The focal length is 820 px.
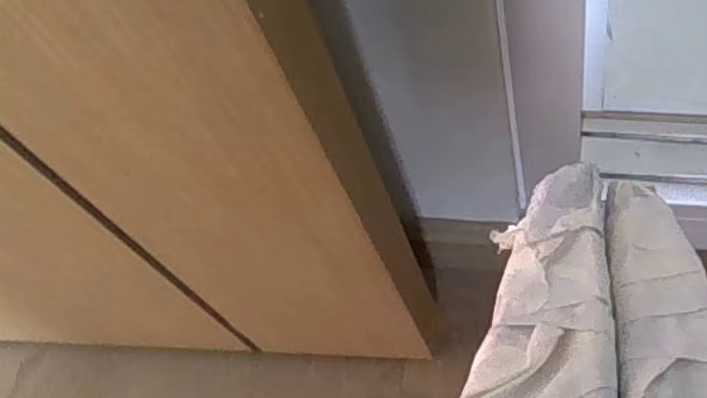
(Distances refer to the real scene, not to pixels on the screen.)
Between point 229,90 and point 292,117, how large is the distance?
30mm

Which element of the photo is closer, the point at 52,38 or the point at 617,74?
the point at 52,38

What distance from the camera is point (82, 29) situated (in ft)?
1.17

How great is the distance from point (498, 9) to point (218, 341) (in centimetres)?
39.7

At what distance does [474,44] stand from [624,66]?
32.0cm

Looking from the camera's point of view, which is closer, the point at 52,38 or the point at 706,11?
the point at 52,38

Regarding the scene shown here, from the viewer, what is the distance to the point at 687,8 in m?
0.79

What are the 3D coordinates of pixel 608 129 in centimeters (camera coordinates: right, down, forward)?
(23.8, -6.6, 74.8)

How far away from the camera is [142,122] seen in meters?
0.42

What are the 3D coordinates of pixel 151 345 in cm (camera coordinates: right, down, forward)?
(-17.3, 13.1, 78.6)

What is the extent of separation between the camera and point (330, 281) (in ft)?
1.90

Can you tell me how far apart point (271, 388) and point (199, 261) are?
23.2 centimetres

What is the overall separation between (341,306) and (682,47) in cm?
42.1

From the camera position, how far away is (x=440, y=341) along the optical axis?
29.59 inches

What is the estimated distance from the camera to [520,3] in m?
0.49

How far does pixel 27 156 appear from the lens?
0.47 m

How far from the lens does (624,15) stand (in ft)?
2.59

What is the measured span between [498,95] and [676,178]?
24.6 centimetres

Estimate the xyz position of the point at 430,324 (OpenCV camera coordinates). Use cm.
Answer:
(6.8, 10.6, 70.3)

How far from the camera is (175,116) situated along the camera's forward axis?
407 mm
